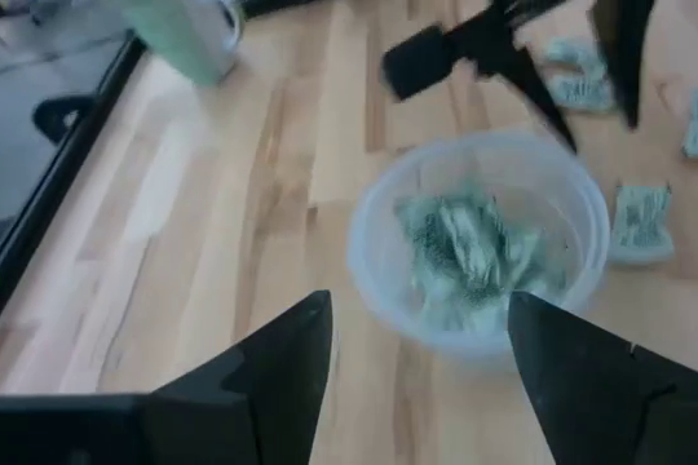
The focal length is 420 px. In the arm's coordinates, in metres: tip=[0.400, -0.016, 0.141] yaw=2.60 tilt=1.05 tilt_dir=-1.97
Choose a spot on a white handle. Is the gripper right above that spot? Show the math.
White handle: at (238, 32)
Spot straight below the gripper: (467, 436)
Offset right in the image ≈ -0.182 m
Offset up in the image ≈ 0.384 m
Image right, in the arm's axes = (cos(yaw), sin(yaw)) = (cos(2.60), sin(2.60)) = (-0.857, 0.516)
Image up, in the arm's axes = (-sin(yaw), cos(yaw)) = (-0.516, -0.857)
Move = offset right × image right + offset up × image up = -0.182 × (-0.857, 0.516) + 0.384 × (-0.516, -0.857) = (-0.042, -0.423) m
Target = tip + move = (0.400, -0.016) + (-0.042, -0.423) = (0.358, -0.439) m
Distance to move = √((-0.042)² + (-0.423)²) = 0.425 m
Lined up (within 0.02 m)? 0.425 ≥ 0.02, so no
